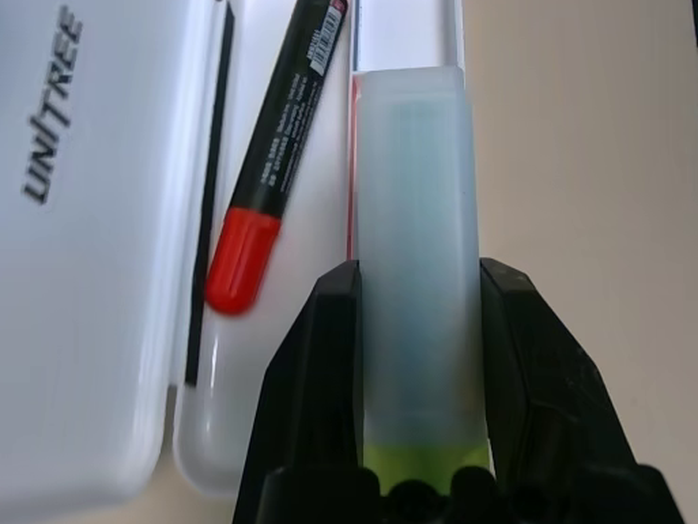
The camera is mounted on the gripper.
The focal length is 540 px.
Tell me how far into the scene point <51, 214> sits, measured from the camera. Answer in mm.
around 135mm

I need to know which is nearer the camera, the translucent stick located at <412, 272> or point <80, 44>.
the translucent stick located at <412, 272>

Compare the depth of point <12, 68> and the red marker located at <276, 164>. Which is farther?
the red marker located at <276, 164>

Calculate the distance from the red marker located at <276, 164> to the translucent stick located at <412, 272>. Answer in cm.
around 7.9cm

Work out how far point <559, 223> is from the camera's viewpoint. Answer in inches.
around 7.0in

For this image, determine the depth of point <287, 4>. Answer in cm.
around 20.6cm

